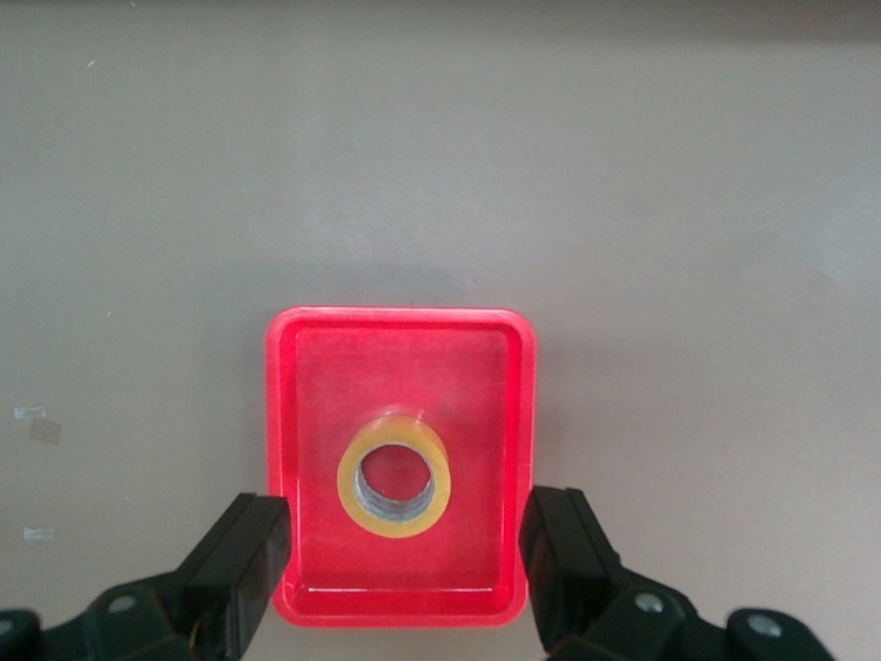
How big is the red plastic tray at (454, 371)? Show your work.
Actual size ≈ 32.9 cm
Edge pixels: (401, 309), (401, 625)
Size in the image = 625 - 309 = 316 px
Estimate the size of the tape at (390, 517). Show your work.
Actual size ≈ 11.9 cm
Edge pixels: (394, 415), (394, 537)
Size in the image = 537 - 415 = 122 px
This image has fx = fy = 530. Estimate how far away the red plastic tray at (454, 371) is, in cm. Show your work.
Distance from the camera = focal length * actual size / size in the image = 530 * 32.9 / 316 = 55.2 cm
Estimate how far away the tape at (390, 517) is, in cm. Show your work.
Distance from the camera = focal length * actual size / size in the image = 530 * 11.9 / 122 = 51.7 cm
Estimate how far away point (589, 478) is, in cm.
56.9
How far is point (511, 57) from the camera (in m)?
0.526
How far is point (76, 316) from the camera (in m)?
0.541
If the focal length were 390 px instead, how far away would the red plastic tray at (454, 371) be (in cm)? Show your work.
Distance from the camera = focal length * actual size / size in the image = 390 * 32.9 / 316 = 40.6 cm
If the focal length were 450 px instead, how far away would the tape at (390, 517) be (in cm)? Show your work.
Distance from the camera = focal length * actual size / size in the image = 450 * 11.9 / 122 = 43.9 cm
